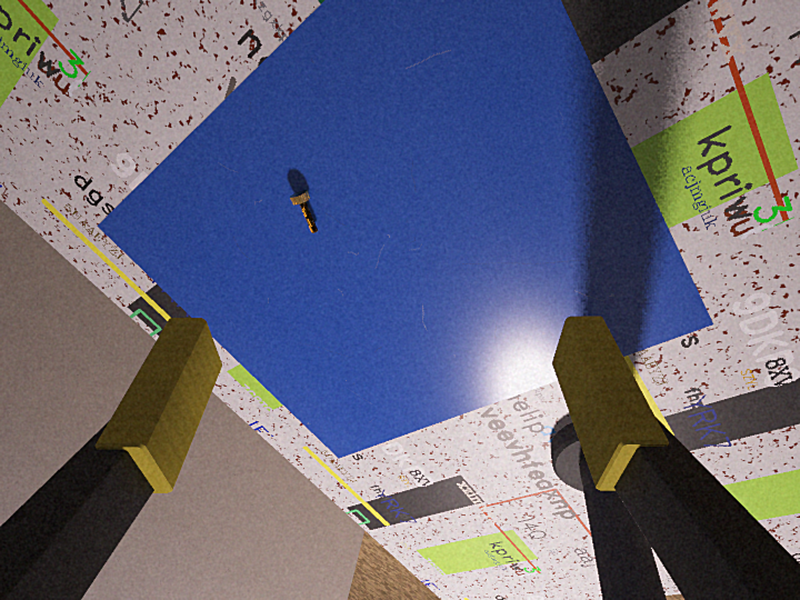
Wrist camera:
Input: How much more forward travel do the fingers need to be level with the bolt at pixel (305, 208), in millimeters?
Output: It's 230mm.
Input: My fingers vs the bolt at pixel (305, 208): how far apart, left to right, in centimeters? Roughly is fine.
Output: Around 7cm to the left.
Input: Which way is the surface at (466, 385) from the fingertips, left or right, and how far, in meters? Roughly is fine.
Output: About 0.07m to the right, I think.
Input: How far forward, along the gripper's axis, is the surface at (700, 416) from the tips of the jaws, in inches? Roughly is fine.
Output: About 6in.
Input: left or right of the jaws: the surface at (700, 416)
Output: The surface at (700, 416)? right.
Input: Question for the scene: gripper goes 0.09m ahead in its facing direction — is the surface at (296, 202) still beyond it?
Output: yes
